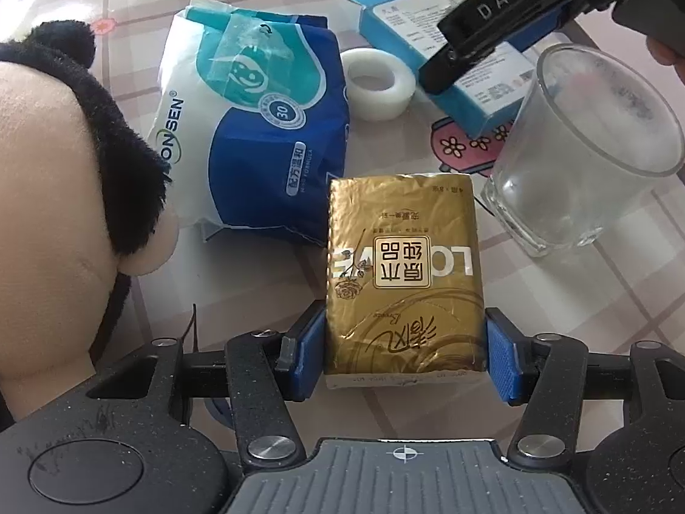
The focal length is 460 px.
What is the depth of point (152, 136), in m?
0.148
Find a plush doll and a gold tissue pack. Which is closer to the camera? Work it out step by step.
Plush doll: pixel (42, 198), depth ≈ 8.3 cm
Gold tissue pack: pixel (404, 256), depth ≈ 12.5 cm
Depths: 8.3 < 12.5
Closer to the camera: plush doll
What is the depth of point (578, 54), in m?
0.184
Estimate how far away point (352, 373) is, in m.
0.114
